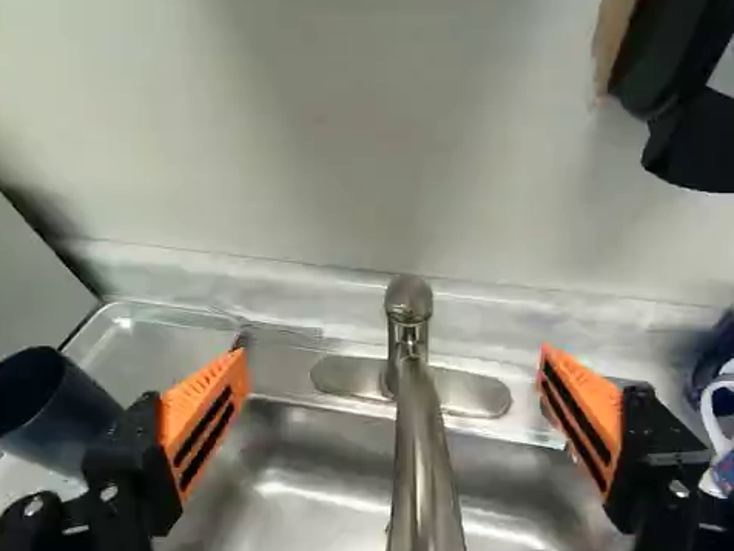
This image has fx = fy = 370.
Estimate depth: point (225,36). In millimeters, please. Just the number. Answer: 325
what depth is point (341,366) at
In millimeters, please. Just the number. Answer: 506
For this image, determine the depth of point (449,33). In millimeters, please. Just the number. Answer: 283
500 millimeters: is point (144,22) farther than that from the camera? Answer: No
Which of the two, point (614,238) or point (198,511), is further from the camera? Answer: point (198,511)
What is the distance between the camera and point (447,59), in millimeters? Just the number. Answer: 296
Tell me the distance between point (341,366) and point (449,33). In millimeters, please. Just the number. Answer: 397
